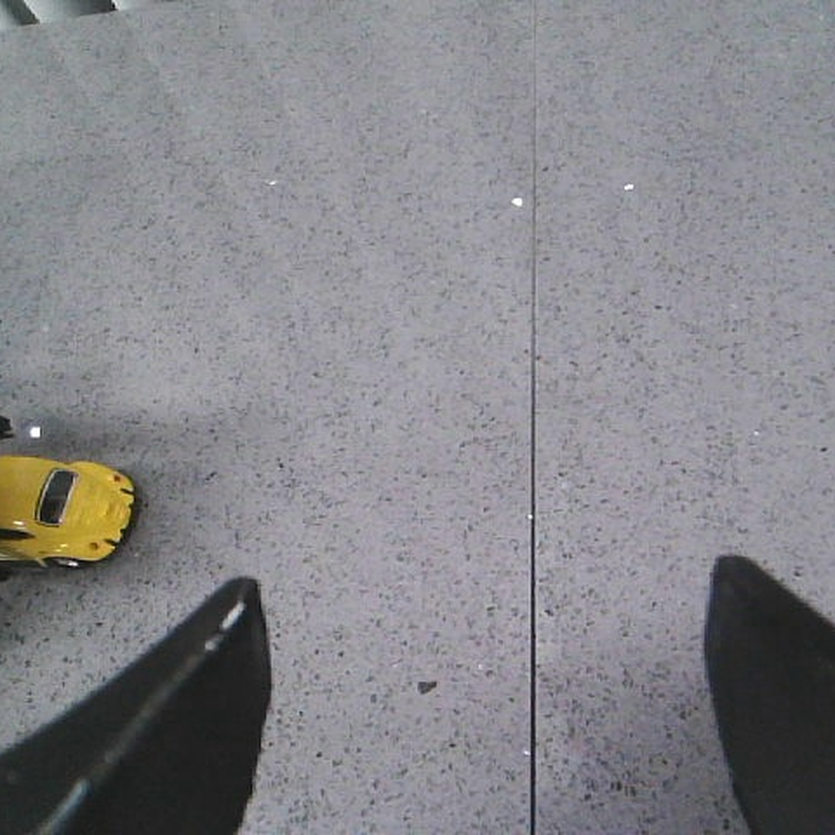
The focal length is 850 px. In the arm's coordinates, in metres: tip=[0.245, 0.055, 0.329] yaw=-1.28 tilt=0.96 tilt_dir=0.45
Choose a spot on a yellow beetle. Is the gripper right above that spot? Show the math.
Yellow beetle: at (6, 508)
Going straight down, the gripper lands: below the image
Error right in the image: about -0.254 m
Error up in the image: about 0.130 m
Image right, in the arm's axes = (cos(yaw), sin(yaw)) = (cos(-1.28), sin(-1.28)) = (0.287, -0.958)
Image up, in the arm's axes = (-sin(yaw), cos(yaw)) = (0.958, 0.287)
Move = error right * image right + error up * image up = -0.254 * (0.287, -0.958) + 0.130 * (0.958, 0.287) = (0.052, 0.281) m
Goal = tip + move = (0.245, 0.055) + (0.052, 0.281) = (0.297, 0.336) m
Distance to move = sqrt(0.052^2 + 0.281^2) = 0.286 m
Lined up (within 0.02 m)? 0.286 >= 0.02, so no
